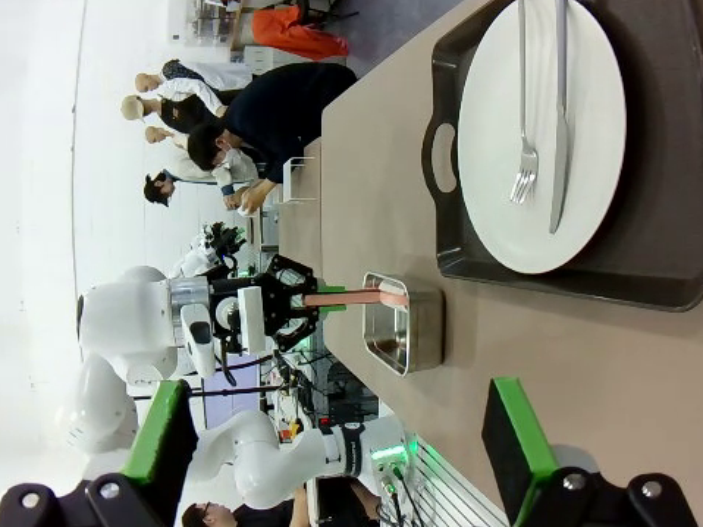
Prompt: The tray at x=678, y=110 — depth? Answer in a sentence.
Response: The distance between the lens and the tray at x=678, y=110 is 12.5 inches.

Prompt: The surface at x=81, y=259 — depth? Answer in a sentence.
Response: The distance between the lens and the surface at x=81, y=259 is 156.1 inches.

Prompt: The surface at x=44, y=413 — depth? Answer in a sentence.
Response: The distance between the lens and the surface at x=44, y=413 is 155.0 inches.

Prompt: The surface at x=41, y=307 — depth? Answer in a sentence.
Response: The distance between the lens and the surface at x=41, y=307 is 153.1 inches.

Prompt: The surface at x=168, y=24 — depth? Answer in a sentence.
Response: The distance between the lens and the surface at x=168, y=24 is 157.1 inches.

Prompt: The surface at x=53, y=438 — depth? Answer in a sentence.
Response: The distance between the lens and the surface at x=53, y=438 is 156.1 inches.

